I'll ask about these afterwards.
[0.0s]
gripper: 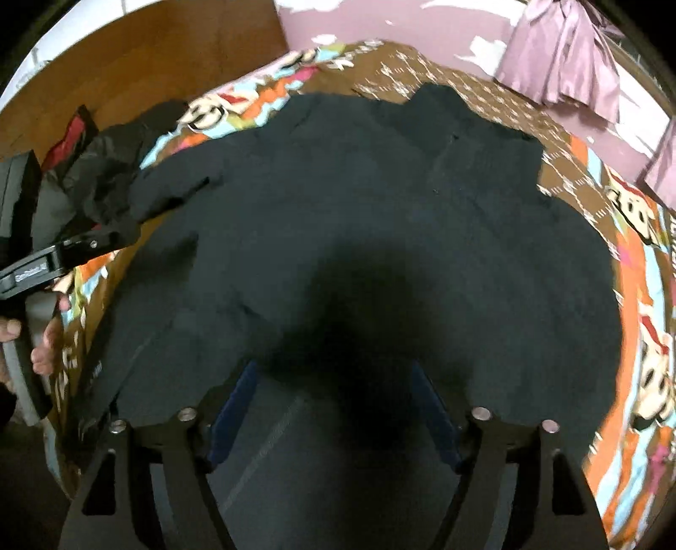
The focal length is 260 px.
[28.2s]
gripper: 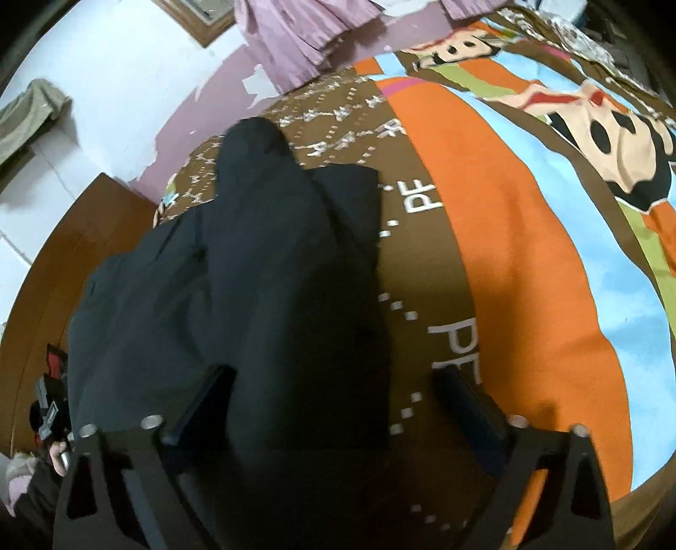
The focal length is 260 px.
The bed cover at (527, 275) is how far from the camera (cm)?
about 10.2 cm

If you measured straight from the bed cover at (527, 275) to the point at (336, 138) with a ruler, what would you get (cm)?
about 27.5 cm

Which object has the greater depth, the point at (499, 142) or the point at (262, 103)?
the point at (262, 103)

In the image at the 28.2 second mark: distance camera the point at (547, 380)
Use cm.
about 7.9 cm

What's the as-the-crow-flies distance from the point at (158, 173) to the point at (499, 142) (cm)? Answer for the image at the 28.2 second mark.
about 149.9 cm

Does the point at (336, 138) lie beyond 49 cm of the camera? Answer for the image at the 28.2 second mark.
no

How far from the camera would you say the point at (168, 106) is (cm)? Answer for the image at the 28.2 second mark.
about 76.0 cm

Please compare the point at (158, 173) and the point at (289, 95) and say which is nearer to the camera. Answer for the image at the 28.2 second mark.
the point at (289, 95)

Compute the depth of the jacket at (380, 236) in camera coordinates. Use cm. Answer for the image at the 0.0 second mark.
about 20.3 cm

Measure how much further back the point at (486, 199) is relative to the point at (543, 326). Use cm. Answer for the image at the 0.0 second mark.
about 6.2 cm

